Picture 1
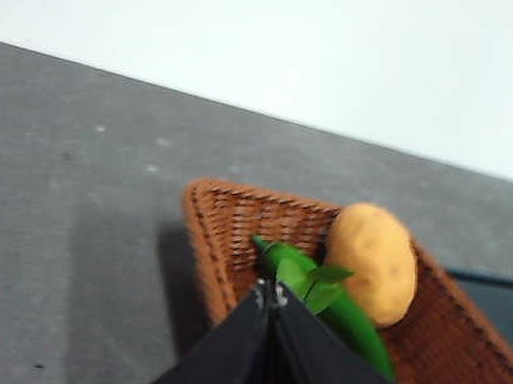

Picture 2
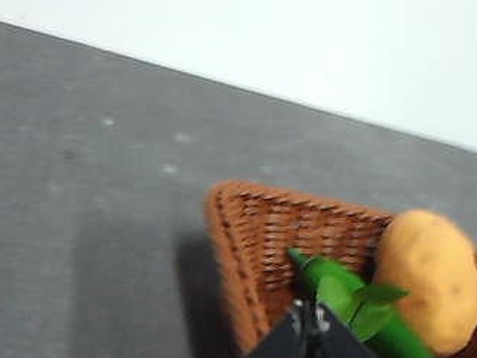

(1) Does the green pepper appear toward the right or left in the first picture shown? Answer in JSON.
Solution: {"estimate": "right"}
